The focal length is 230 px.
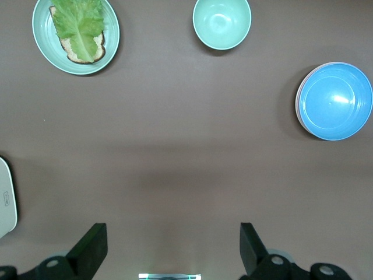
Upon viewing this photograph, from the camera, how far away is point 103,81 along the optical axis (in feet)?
1.884

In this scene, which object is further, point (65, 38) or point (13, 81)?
point (13, 81)

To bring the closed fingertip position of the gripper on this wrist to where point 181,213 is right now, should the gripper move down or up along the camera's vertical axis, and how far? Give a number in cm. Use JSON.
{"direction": "down", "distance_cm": 14.4}

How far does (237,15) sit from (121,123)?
1.294 ft

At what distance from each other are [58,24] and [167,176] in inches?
18.07

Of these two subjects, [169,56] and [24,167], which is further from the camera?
[24,167]

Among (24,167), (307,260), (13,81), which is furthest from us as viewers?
(307,260)

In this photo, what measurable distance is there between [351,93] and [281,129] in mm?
208

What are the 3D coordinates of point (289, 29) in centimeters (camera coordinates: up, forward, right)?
(28.9, 57.0, 25.9)

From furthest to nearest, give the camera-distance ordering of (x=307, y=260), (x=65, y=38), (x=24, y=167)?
(x=307, y=260), (x=24, y=167), (x=65, y=38)

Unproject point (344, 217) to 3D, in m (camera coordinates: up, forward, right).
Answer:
(-0.230, 0.690, 0.482)

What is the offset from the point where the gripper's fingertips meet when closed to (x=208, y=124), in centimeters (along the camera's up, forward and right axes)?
(11.1, 44.6, 6.6)

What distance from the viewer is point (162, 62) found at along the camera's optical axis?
0.573 metres

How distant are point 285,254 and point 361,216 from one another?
10.18 inches

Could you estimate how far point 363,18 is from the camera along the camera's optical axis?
57.3cm

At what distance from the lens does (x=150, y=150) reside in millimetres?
616

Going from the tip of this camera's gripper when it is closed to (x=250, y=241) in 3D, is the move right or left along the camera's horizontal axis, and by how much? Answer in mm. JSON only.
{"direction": "right", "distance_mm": 44}

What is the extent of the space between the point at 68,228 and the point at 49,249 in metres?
0.094

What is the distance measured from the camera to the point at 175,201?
652 millimetres

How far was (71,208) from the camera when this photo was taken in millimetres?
641

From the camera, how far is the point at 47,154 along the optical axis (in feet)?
1.988

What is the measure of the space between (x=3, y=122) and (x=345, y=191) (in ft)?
3.209

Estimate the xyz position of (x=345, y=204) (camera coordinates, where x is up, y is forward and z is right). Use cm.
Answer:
(-18.8, 68.1, 47.8)

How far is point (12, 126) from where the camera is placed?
0.586 metres

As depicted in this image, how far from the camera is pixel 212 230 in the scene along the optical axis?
0.678 m

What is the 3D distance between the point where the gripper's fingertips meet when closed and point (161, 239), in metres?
0.565

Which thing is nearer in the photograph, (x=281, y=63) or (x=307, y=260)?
(x=281, y=63)
